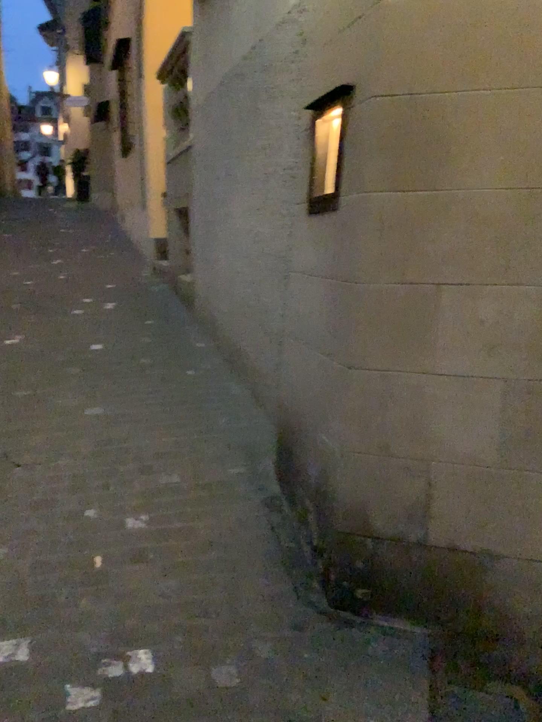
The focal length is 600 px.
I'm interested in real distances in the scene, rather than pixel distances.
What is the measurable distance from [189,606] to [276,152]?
2202 millimetres

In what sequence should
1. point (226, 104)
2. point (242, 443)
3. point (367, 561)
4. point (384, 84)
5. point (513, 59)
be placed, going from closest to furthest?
point (513, 59) < point (384, 84) < point (367, 561) < point (242, 443) < point (226, 104)

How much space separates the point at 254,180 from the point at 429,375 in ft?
6.27

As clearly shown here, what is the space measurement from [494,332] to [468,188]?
0.47 meters

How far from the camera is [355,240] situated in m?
2.07

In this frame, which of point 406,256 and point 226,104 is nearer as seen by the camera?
point 406,256

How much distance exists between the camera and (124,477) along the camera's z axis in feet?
9.63

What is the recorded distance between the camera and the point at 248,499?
281 cm

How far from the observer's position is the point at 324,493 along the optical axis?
7.84ft

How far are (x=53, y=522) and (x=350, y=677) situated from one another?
1384 millimetres

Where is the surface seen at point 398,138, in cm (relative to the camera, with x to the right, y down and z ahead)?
(42, -71, 199)

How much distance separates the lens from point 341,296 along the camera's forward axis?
212cm

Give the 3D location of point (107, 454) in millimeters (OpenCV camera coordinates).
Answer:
(-848, 527, 3137)

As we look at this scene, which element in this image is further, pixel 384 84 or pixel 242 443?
pixel 242 443

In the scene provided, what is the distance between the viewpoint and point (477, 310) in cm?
197

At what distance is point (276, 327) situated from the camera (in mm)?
3168

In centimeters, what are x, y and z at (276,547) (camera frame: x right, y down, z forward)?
(3, 81, 250)

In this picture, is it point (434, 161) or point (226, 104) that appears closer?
point (434, 161)

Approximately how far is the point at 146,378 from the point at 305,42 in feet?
7.78

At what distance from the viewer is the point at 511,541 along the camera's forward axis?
1998 mm

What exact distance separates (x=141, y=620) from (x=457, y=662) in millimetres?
1108

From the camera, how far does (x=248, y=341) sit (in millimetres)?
3852

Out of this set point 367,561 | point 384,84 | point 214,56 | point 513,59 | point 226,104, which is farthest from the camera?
point 214,56
